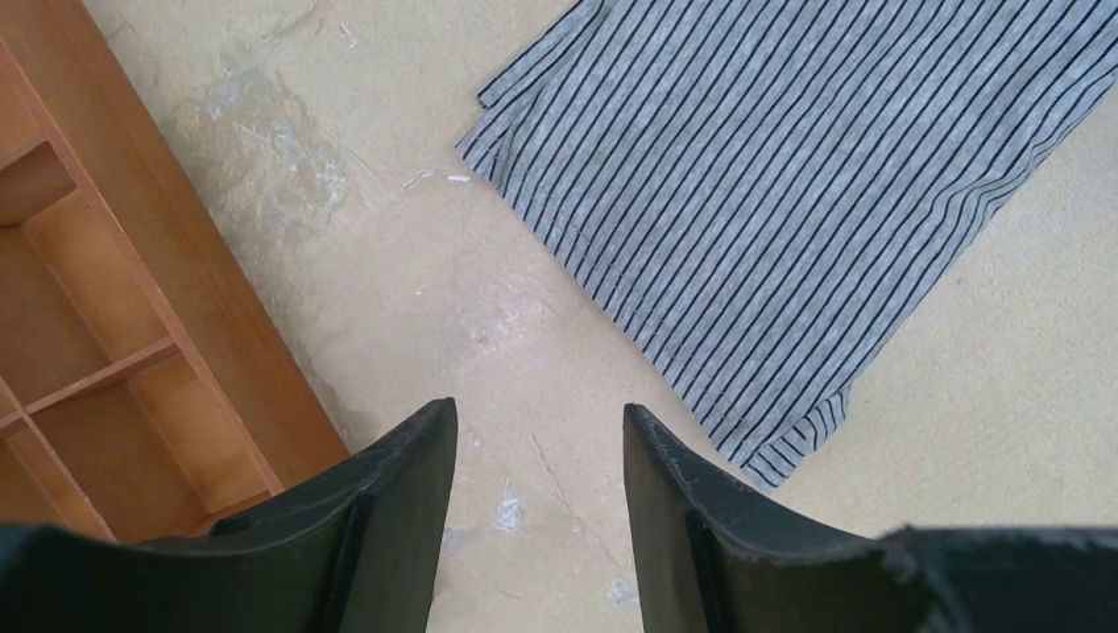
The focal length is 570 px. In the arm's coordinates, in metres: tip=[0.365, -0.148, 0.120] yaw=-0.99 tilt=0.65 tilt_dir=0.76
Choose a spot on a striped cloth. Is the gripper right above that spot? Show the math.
Striped cloth: pixel (754, 157)
Going straight down, the gripper lands at: (581, 326)
Offset right in the image ≈ 0.070 m
Offset up in the image ≈ 0.072 m
Image right, in the arm's axes = (cos(yaw), sin(yaw)) = (cos(-0.99), sin(-0.99)) = (0.549, -0.836)
Image up, in the arm's axes = (-sin(yaw), cos(yaw)) = (0.836, 0.549)
Move = offset right · image right + offset up · image up = 0.070 · (0.549, -0.836) + 0.072 · (0.836, 0.549) = (0.099, -0.019) m
Target = tip + move = (0.365, -0.148) + (0.099, -0.019) = (0.464, -0.167) m
Length of the move = √(0.099² + (-0.019)²) = 0.101 m
Lined up (within 0.02 m)? 0.101 ≥ 0.02, so no
